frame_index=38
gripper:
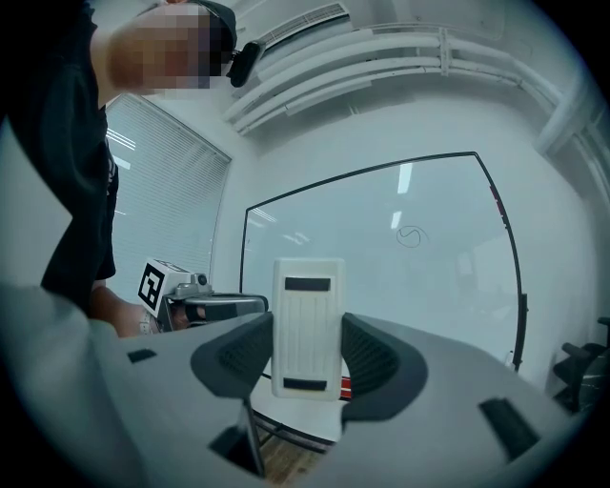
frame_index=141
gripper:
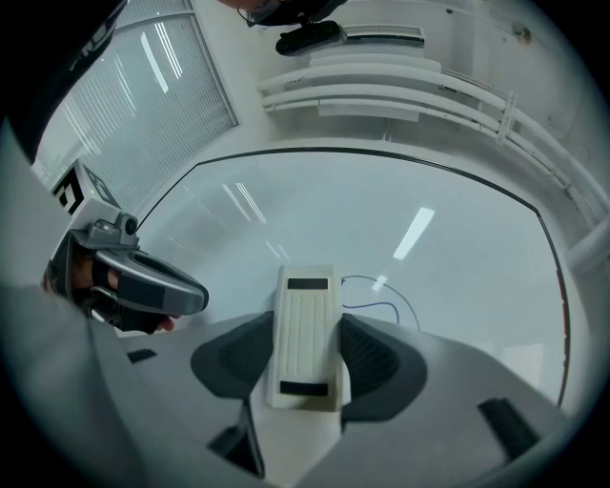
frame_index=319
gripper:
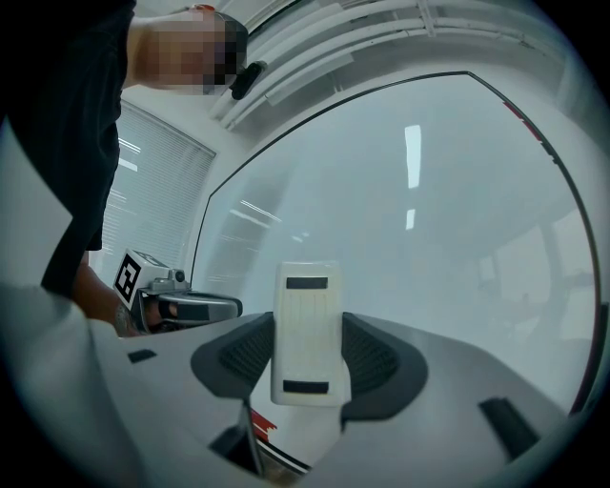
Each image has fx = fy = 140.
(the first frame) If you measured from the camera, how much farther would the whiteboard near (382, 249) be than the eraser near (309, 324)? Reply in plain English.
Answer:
Relative to the eraser near (309, 324), the whiteboard near (382, 249) is further back by 35.9 centimeters.
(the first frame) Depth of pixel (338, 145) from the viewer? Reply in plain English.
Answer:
The depth of pixel (338, 145) is 102.6 centimeters.
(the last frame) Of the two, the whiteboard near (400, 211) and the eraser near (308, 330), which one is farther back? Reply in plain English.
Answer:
Between the whiteboard near (400, 211) and the eraser near (308, 330), the more distant from the lens is the whiteboard.
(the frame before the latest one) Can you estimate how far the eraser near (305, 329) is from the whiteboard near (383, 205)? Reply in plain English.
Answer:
The vector from the whiteboard near (383, 205) to the eraser near (305, 329) has a length of 18.0 centimeters.
